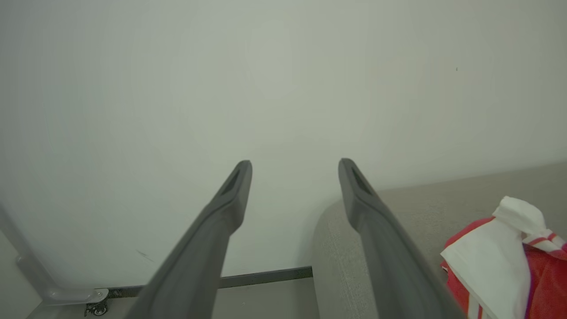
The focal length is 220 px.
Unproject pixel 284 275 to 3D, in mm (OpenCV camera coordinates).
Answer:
(2, 373, 684)

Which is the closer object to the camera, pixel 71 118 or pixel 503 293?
pixel 503 293

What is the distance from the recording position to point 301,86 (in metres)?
0.446

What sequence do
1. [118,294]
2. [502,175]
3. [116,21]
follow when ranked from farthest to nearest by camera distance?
[118,294] → [502,175] → [116,21]

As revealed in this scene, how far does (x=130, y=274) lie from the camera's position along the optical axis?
653mm

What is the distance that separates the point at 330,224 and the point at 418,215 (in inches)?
6.22

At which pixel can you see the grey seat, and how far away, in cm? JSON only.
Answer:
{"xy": [416, 208], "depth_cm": 40.4}

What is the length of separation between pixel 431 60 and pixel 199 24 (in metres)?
0.453

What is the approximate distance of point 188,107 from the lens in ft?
1.501

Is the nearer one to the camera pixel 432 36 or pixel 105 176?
pixel 432 36

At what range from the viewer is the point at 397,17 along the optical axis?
395 millimetres

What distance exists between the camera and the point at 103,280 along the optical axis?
65.6 cm

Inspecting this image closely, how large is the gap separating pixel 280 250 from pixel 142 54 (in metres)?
0.588

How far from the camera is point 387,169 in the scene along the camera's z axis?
532 mm

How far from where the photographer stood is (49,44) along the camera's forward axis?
39.5 cm

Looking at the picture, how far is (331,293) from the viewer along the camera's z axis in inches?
13.55

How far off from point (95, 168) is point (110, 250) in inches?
10.60

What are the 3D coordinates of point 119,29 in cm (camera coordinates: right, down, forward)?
(-30.6, -23.9, 39.3)

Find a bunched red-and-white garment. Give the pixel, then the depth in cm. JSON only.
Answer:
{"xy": [510, 262], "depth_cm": 19.7}
